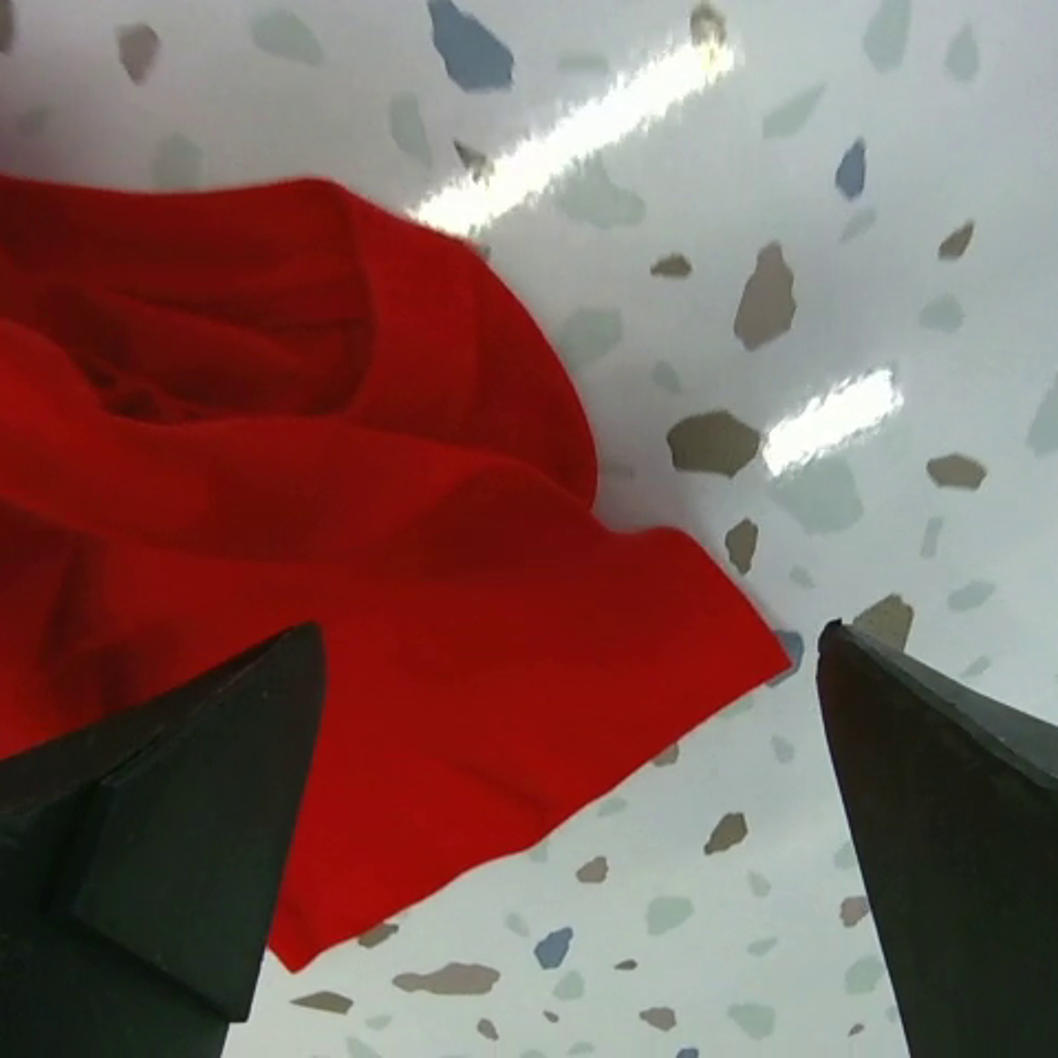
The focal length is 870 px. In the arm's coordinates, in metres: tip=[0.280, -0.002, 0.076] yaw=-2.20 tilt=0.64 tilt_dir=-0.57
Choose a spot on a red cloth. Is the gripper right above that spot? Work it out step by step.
Red cloth: at (71, 329)
Where the gripper would land: (582, 560)
Error right in the image ≈ -0.109 m
Error up in the image ≈ 0.053 m
Image right, in the arm's axes = (cos(yaw), sin(yaw)) = (cos(-2.20), sin(-2.20)) = (-0.589, -0.808)
Image up, in the arm's axes = (-sin(yaw), cos(yaw)) = (0.808, -0.589)
Move = error right × image right + error up × image up = -0.109 × (-0.589, -0.808) + 0.053 × (0.808, -0.589) = (0.107, 0.057) m
Goal = tip + move = (0.280, -0.002) + (0.107, 0.057) = (0.387, 0.055) m
Distance to move = √(0.107² + 0.057²) = 0.121 m
Lined up (within 0.02 m)? 0.121 ≥ 0.02, so no
